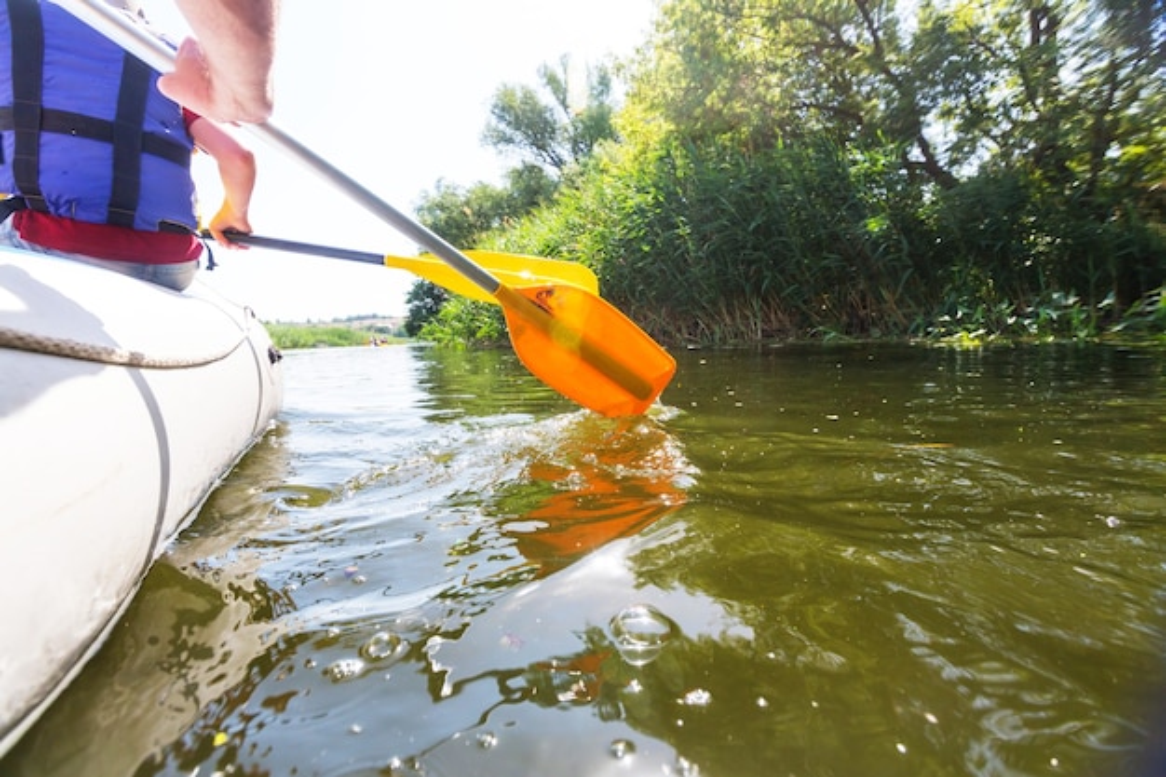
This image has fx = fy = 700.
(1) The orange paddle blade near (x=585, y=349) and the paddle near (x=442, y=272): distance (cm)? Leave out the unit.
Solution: 37.1
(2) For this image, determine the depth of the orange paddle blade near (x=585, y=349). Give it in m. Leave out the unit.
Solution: 1.416
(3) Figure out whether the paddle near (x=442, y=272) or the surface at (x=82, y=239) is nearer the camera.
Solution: surface at (x=82, y=239)
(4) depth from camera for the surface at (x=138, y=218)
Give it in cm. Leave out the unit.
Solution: 118.0
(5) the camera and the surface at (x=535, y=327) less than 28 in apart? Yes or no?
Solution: No
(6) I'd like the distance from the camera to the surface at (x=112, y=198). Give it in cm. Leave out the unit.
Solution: 113.9
